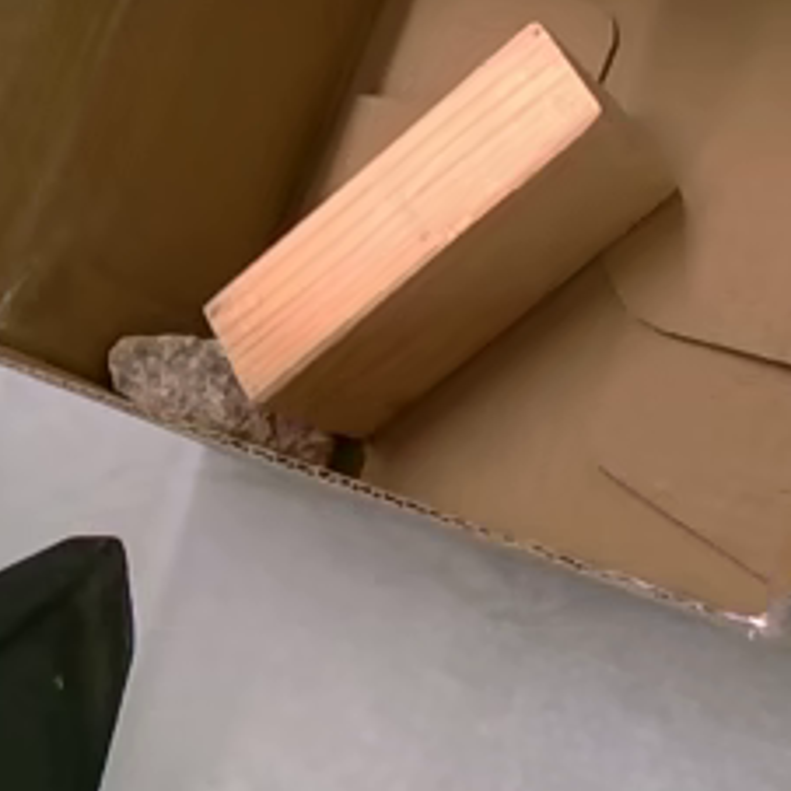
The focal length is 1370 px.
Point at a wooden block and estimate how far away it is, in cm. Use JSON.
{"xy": [523, 173], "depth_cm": 34.6}
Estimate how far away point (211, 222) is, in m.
0.424
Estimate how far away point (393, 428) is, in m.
0.415
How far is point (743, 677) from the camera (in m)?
0.350
